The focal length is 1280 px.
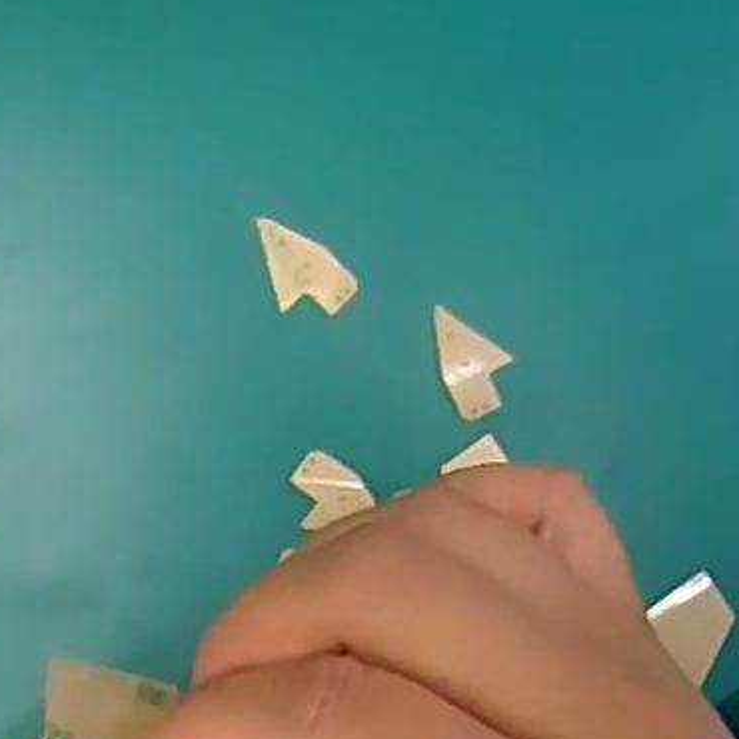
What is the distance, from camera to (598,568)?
0.225 metres

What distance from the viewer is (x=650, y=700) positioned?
0.191m

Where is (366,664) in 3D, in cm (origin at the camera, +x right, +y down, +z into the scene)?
(0.0, 4.4, 18.8)

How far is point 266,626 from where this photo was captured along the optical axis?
19.7 centimetres

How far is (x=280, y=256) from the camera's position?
11.48 inches

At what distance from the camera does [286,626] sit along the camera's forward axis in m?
0.195

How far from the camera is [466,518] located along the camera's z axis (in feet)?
0.689

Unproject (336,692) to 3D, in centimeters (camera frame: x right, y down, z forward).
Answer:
(-0.5, 4.7, 18.2)

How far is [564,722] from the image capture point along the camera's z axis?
0.182 meters

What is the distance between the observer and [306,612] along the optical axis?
19.3cm

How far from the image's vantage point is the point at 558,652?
19.2cm

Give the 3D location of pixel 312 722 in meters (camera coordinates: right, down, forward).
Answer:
(-0.008, 0.050, 0.180)
